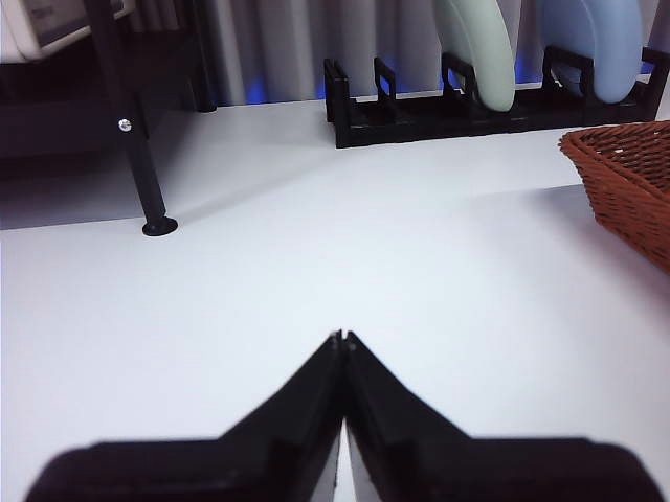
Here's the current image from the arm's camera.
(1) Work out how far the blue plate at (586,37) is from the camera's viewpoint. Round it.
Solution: 55cm
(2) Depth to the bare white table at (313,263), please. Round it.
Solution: 36cm
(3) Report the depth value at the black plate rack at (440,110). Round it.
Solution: 61cm
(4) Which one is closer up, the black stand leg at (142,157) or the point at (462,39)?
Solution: The black stand leg at (142,157)
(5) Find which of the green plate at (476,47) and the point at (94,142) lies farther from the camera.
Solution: The green plate at (476,47)
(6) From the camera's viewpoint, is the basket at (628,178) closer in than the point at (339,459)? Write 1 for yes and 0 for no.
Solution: 0
